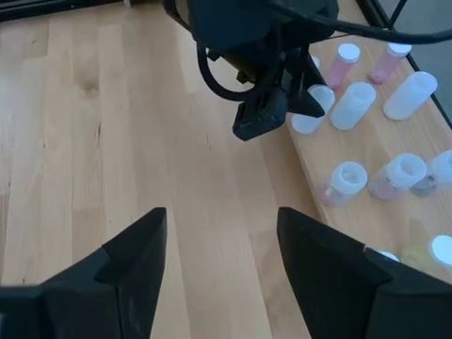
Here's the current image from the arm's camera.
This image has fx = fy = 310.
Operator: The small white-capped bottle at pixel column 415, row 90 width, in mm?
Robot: 33
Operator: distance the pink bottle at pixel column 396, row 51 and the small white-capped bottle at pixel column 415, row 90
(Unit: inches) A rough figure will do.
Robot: 2
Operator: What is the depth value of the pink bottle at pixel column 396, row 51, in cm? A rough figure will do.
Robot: 37
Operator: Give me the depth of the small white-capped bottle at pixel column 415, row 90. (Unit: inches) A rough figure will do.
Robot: 14
